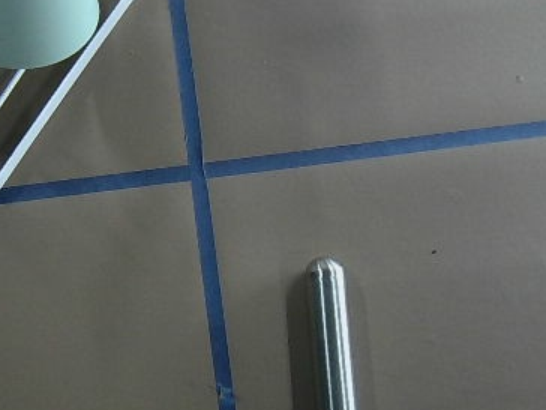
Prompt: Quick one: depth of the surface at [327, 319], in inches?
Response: 15.7 inches

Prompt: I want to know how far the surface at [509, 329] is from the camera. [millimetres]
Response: 424 millimetres

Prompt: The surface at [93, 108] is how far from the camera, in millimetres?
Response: 421 millimetres

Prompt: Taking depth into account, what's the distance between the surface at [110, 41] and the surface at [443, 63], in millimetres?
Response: 206 millimetres

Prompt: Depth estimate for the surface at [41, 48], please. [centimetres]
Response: 32.1 centimetres

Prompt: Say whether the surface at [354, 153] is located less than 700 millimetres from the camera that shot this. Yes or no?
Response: yes

